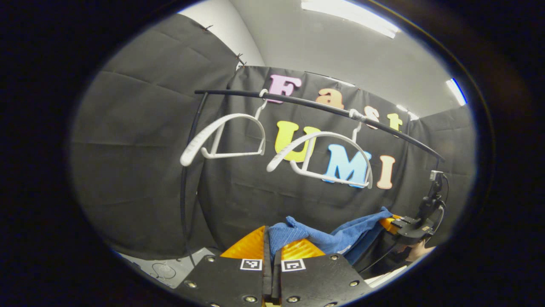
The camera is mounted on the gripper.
How far away from the viewer does the surface at 206,204 sit? A rough figure will do. Reply in plain English.
0.94m.
Report the depth value at the surface at 250,188. A rough figure will do. Reply in plain English.
0.89m from the camera.
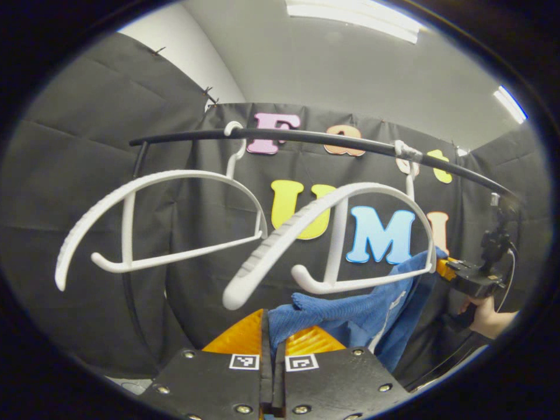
How far away from the viewer does the surface at 231,112 sit? A rough figure will do. Reply in plain English.
1.00m.
Report the depth value at the surface at 128,125. A rough figure will do. Reply in plain English.
0.53m from the camera.
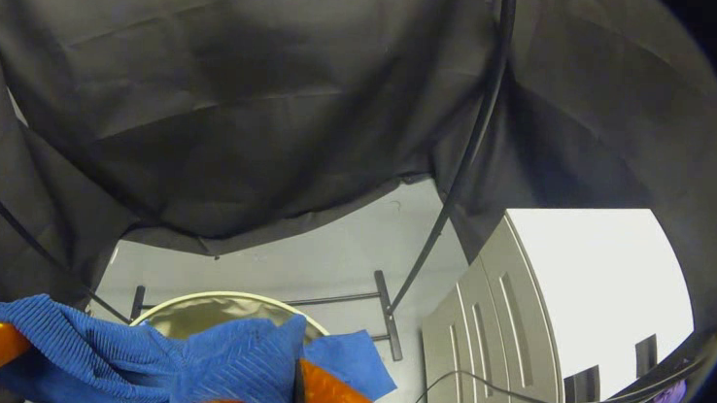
How far away from the viewer does the surface at 237,124 sit? A rough figure will do. Reply in plain English.
0.94m.
Report the depth value at the surface at 136,281. A rough figure will do. Reply in plain English.
1.12m from the camera.
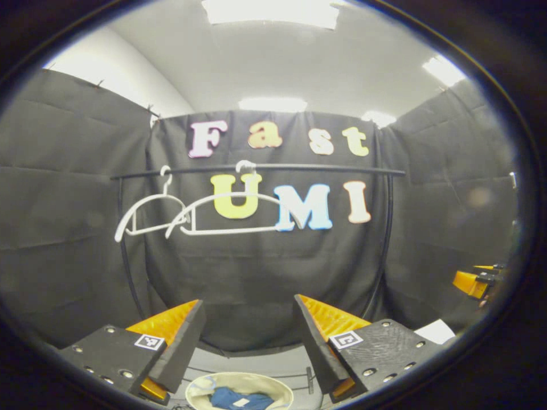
How far away from the viewer does the surface at 363,293 sit? A rough figure will do. Reply in plain English.
1.01m.
Report the depth value at the surface at 265,123. A rough figure will do. Reply in plain English.
1.17m from the camera.
